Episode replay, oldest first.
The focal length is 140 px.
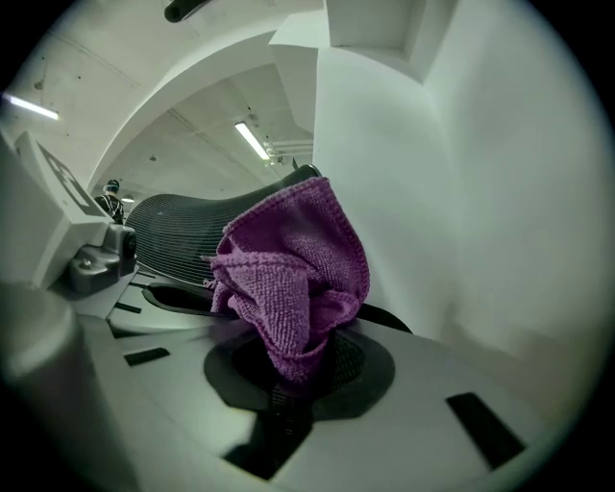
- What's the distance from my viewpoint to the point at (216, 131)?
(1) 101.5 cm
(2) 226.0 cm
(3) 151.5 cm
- (2) 226.0 cm
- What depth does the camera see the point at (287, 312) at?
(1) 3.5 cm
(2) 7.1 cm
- (2) 7.1 cm
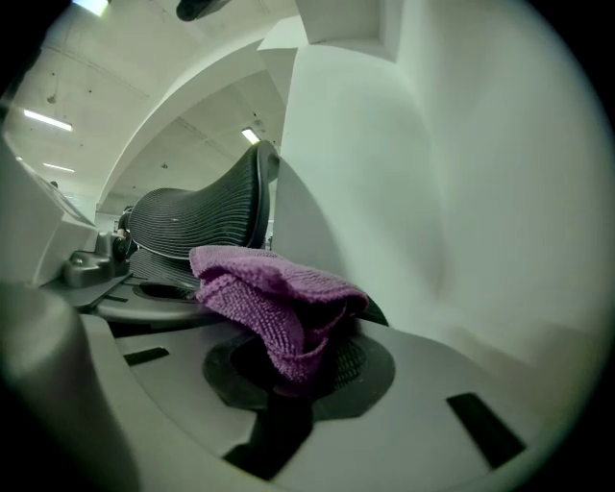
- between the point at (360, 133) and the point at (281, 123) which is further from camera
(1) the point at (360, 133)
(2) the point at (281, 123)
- (2) the point at (281, 123)
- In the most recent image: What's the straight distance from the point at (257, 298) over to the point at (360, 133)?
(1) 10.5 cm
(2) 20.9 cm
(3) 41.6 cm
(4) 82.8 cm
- (2) 20.9 cm
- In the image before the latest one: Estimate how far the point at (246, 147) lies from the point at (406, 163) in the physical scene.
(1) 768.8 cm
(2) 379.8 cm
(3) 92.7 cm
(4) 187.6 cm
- (2) 379.8 cm
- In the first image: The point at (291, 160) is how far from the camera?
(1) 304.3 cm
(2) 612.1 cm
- (1) 304.3 cm
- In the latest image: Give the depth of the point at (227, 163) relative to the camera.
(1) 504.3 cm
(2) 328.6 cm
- (2) 328.6 cm
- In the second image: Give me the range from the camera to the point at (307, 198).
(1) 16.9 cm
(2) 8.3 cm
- (1) 16.9 cm
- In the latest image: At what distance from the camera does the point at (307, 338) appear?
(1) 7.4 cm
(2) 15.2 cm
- (1) 7.4 cm
